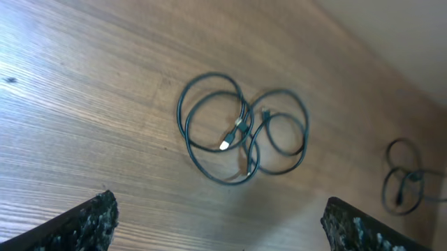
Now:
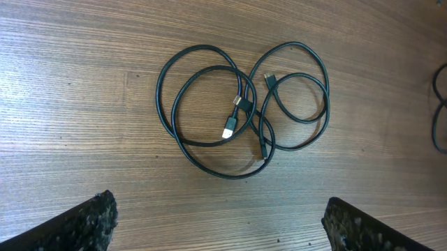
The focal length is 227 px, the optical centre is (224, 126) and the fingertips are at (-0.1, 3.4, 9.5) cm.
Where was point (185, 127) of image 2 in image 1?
[194, 132]
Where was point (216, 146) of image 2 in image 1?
[213, 153]
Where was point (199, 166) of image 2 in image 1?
[198, 165]
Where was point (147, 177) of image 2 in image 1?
[153, 163]
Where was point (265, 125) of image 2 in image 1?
[254, 148]
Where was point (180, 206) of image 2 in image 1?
[172, 195]
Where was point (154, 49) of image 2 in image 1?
[186, 67]
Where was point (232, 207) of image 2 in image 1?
[213, 209]
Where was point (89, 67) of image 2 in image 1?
[136, 67]
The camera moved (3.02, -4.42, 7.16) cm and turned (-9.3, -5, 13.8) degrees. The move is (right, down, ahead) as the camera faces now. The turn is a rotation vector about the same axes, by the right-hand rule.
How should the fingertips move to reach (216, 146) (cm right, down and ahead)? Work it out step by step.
Same point in image 1: (213, 153)
Lens distortion: small
With the camera's turn undone = (213, 153) rotated by (9.3, 5, -13.8) degrees = (235, 116)
Parallax in y = 116 - 146 = -30 px
Pixels from centre = 116 - 126 = -10 px
Depth = (focal length * move down - pixels from centre * move ahead) / parallax = (227 * (-4.42) - (-10) * 7.16) / (-30) = (-1003.34 - (-71.6)) / (-30) = -931.74 / (-30) = 31.1 cm
Right of the camera = (x - centre x) * depth / focal length = (216 - 224) * 31.1 / 227 = -1.1 cm
Down from the camera = (y - centre y) * depth / focal length = (146 - 126) * 31.1 / 227 = 2.7 cm
From the fingertips = (right, down, depth) - fingertips = (-1.1, 2.7, 31.1) - (-0.1, 3.4, 9.5) = (-1.0, -0.7, 21.6) cm
Would closing now pinch that exact spot? no
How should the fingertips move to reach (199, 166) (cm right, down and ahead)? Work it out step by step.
Same point in image 1: (198, 165)
Lens distortion: small
With the camera's turn undone = (198, 165) rotated by (9.3, 5, -13.8) degrees = (223, 131)
Parallax in y = 131 - 166 = -35 px
Pixels from centre = 131 - 126 = 5 px
Depth = (focal length * move down - pixels from centre * move ahead) / parallax = (227 * (-4.42) - 5 * 7.16) / (-35) = (-1003.34 - 35.8) / (-35) = -1039.14 / (-35) = 29.7 cm
Right of the camera = (x - centre x) * depth / focal length = (199 - 224) * 29.7 / 227 = -3.3 cm
Down from the camera = (y - centre y) * depth / focal length = (166 - 126) * 29.7 / 227 = 5.2 cm
From the fingertips = (right, down, depth) - fingertips = (-3.3, 5.2, 29.7) - (-0.1, 3.4, 9.5) = (-3.2, 1.8, 20.2) cm
Would closing now pinch that exact spot? no
